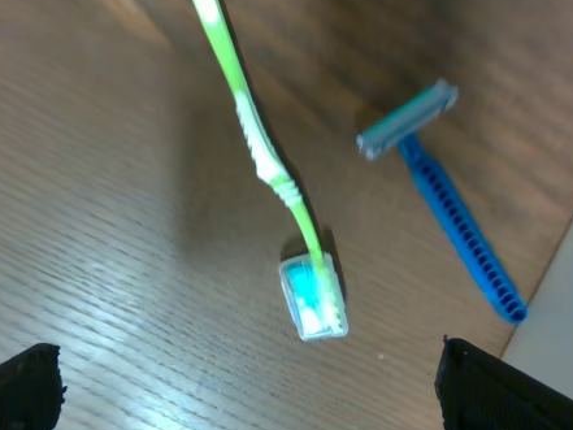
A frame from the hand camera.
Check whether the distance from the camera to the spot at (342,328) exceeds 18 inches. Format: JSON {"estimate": false}
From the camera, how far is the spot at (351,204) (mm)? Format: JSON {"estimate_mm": 195}
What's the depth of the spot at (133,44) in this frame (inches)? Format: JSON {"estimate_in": 6.8}
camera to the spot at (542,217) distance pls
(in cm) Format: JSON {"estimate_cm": 21.1}
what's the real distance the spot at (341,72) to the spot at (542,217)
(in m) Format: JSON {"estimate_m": 0.117}
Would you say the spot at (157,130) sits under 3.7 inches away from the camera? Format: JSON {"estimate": false}
